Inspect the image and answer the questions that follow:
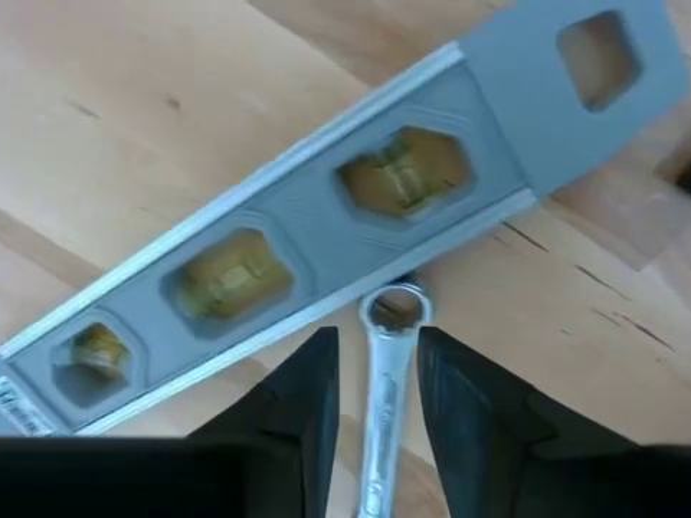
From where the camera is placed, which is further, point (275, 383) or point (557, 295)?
point (557, 295)

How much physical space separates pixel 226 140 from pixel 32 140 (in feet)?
0.181

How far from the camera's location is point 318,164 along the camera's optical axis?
0.345 feet

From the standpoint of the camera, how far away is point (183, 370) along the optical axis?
0.130 metres

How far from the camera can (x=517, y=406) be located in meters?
0.066

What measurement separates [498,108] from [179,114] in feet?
0.254

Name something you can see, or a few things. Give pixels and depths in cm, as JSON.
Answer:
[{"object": "level", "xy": [318, 230], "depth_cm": 11.2}]

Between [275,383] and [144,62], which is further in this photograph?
[144,62]

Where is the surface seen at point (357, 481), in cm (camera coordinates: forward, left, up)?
(15.9, -0.4, -7.7)

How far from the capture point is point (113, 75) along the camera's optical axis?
115 mm

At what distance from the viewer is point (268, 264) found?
0.119m

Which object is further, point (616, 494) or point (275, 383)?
point (275, 383)

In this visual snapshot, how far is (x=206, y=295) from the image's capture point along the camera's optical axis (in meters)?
0.123

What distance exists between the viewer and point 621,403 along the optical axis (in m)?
0.138

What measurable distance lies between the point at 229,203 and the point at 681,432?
14.7cm

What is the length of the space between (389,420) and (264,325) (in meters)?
0.053

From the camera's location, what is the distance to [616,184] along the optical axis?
115 mm

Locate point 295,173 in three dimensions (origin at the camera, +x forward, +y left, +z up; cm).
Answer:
(10.6, 1.1, 2.0)
